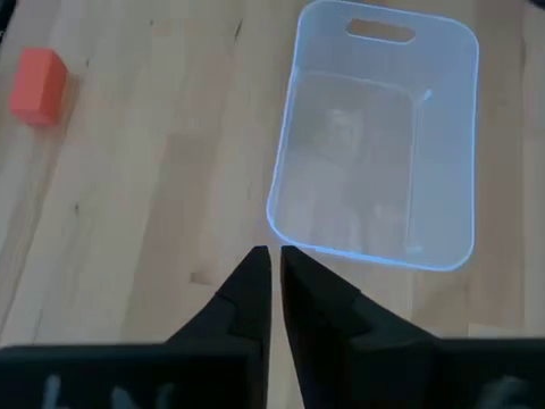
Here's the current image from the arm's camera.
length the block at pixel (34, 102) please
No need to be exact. about 3 inches
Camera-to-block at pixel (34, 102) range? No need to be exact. about 13 inches
